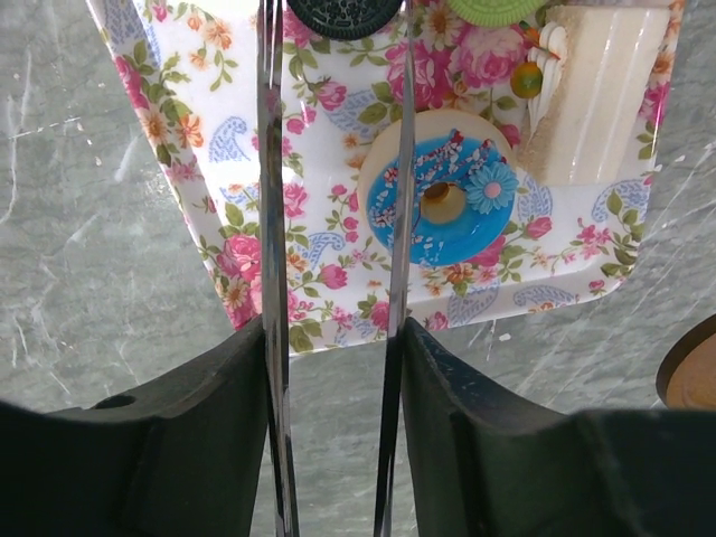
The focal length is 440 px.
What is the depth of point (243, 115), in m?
0.19
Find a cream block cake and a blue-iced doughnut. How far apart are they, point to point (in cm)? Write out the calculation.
Cream block cake: pixel (605, 47), depth ≈ 15.5 cm
Blue-iced doughnut: pixel (463, 153), depth ≈ 16.8 cm
Difference across the image ≈ 6.0 cm
Depth difference = 16.8 - 15.5 = 1.3 cm
Distance = sqrt(difference across the image^2 + depth difference^2) = sqrt(6.0^2 + 1.3^2) = 6.1 cm
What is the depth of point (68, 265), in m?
0.23
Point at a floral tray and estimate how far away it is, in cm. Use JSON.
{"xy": [185, 56], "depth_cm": 17.5}
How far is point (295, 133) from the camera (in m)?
0.19
